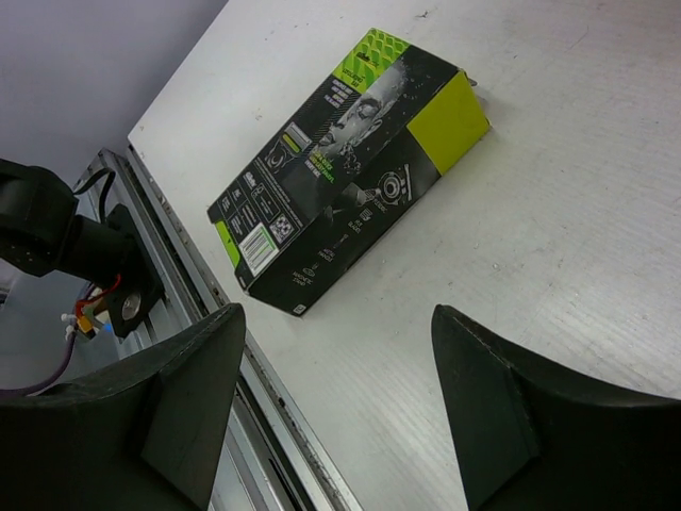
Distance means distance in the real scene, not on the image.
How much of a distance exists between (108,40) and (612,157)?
66.7 centimetres

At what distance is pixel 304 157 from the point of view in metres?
0.273

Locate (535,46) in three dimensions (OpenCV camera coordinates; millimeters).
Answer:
(129, -136, 271)

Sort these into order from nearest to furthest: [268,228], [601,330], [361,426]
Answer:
[601,330] → [361,426] → [268,228]

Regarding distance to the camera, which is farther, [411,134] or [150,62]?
[150,62]

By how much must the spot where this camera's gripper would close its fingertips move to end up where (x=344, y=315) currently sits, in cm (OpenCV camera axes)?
(0.7, 2.1, 12.5)

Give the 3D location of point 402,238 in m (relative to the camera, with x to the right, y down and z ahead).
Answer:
(0.042, -0.010, 0.272)

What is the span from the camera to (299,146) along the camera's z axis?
0.924ft

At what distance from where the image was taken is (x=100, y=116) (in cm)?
64.6

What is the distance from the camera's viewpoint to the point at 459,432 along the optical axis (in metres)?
0.115

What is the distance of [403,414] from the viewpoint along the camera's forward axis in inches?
8.87

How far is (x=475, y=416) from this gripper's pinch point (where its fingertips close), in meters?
0.064

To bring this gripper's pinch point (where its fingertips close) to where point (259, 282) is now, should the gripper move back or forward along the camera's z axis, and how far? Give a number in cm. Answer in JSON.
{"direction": "forward", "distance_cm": 10.7}

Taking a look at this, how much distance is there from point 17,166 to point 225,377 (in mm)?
372

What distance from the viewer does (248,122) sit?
443mm

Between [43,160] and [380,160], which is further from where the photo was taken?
[43,160]

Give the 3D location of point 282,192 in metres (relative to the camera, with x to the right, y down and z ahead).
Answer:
(-0.036, -0.040, 0.272)

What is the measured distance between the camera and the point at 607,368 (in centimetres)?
18.2

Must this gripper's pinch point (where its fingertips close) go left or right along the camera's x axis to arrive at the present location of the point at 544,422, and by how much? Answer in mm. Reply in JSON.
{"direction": "right", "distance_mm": 36}

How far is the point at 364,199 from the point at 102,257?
1.035 ft

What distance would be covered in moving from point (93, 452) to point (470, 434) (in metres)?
0.084

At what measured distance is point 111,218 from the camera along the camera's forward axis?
0.528m

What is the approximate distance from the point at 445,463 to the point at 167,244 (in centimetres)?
36.4

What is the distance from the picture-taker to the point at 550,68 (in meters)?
0.258

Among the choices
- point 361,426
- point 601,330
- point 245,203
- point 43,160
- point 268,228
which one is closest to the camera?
point 601,330

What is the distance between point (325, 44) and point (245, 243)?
0.255 m
